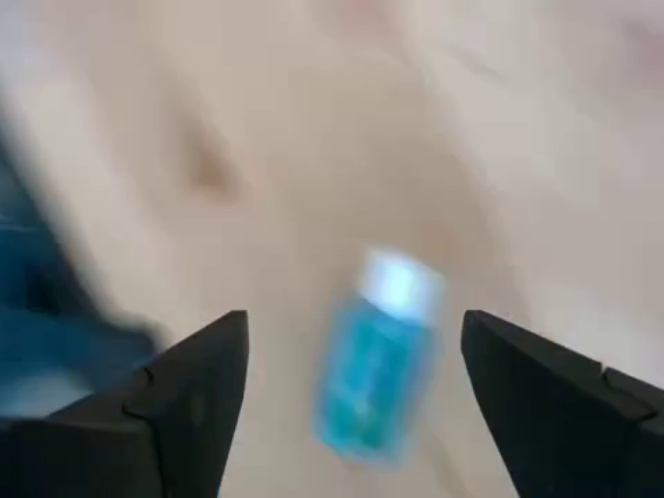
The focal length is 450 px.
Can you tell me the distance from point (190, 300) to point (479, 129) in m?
0.15

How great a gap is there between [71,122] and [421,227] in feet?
0.55

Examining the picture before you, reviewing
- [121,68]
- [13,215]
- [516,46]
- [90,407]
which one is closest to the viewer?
[90,407]

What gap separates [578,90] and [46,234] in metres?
0.24

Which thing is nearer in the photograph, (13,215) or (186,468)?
(186,468)

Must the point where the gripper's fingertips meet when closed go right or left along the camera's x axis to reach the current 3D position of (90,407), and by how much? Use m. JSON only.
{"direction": "left", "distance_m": 0.039}

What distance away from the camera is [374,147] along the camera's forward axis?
0.18 metres

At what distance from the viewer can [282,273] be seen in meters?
0.20

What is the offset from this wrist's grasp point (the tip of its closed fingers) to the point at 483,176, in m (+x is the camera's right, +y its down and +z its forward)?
(0.053, -0.047, 0.067)

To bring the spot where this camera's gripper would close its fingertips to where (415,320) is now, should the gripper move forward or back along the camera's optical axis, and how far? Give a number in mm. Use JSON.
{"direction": "forward", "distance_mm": 85}

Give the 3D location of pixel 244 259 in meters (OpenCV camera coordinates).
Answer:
(-0.040, 0.005, 0.202)

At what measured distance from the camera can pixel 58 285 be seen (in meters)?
0.22

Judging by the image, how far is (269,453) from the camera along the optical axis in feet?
0.74

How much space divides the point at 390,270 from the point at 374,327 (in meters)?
0.03

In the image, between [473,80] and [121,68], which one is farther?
[121,68]

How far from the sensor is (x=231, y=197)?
196 millimetres

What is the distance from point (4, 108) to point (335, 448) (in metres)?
0.23

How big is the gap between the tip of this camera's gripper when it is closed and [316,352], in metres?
0.10

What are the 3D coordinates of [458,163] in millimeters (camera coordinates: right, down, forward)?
(49, -33, 177)

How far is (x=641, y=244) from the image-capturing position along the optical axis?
17.2 cm

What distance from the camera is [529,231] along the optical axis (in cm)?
17.8

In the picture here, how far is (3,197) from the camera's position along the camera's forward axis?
218 mm

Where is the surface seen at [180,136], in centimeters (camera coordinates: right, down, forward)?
(-6.7, -4.9, 19.4)

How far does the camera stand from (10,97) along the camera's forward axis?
0.20 metres

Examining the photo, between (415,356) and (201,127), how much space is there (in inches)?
5.38

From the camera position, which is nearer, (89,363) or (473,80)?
(473,80)

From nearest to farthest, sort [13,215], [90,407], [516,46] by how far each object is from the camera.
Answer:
[90,407] → [516,46] → [13,215]
